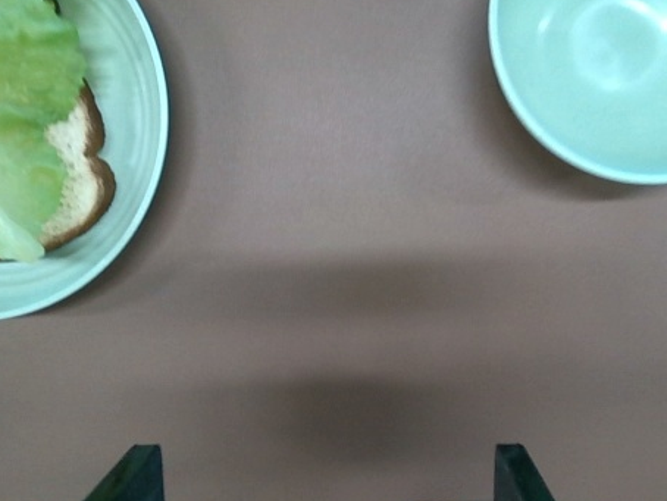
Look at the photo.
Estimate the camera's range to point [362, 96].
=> 0.284 metres.
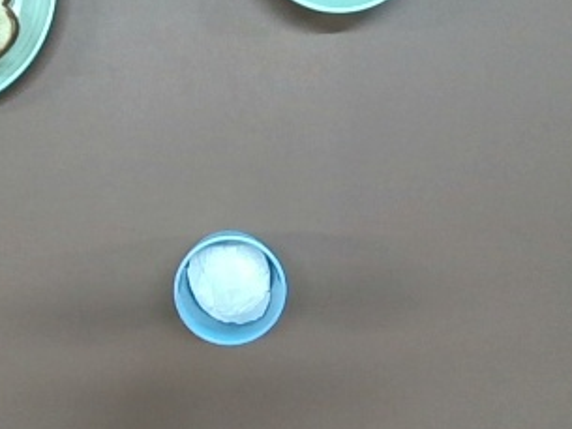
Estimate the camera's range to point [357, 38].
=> 0.598 metres.
